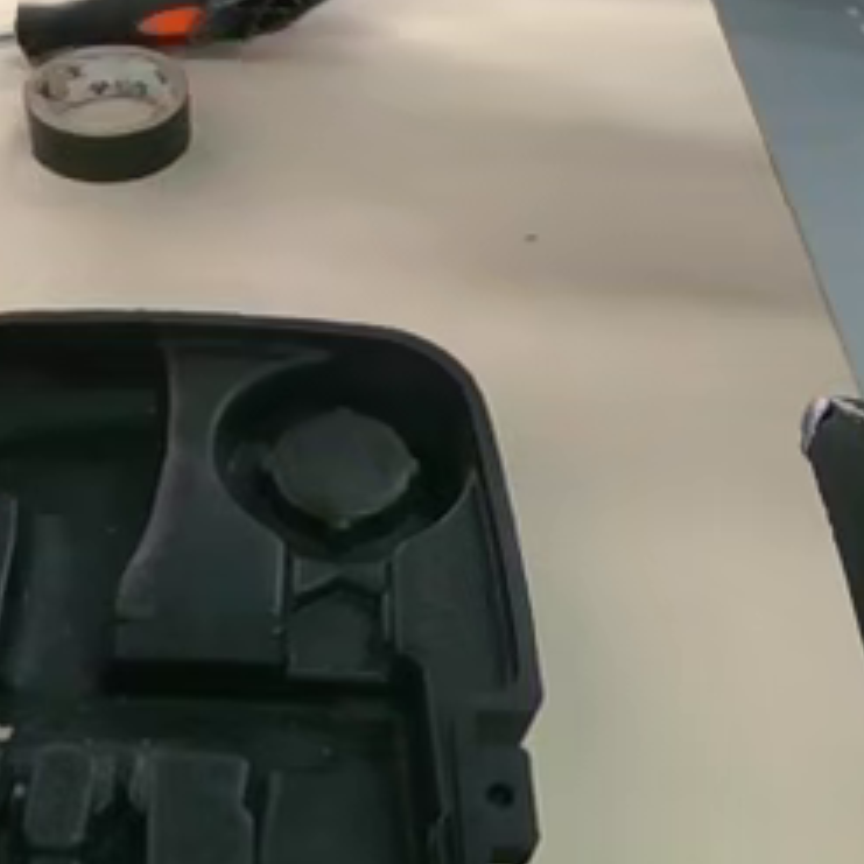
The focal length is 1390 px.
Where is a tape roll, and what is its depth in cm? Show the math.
Pixel: (106, 110)
Edges: (26, 115), (190, 115)
Size in pixels = 190 − 26 = 164 px
Physical size ≈ 5.1 cm
Depth = focal length × physical size ÷ size in pixels = 1390 × 5.1 ÷ 164 = 43.2 cm
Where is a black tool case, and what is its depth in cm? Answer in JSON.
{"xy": [316, 802], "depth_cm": 26.8}
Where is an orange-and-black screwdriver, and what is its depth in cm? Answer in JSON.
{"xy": [159, 8], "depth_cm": 46.2}
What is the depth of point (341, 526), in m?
0.303
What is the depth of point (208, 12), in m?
0.462
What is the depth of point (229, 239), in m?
0.407
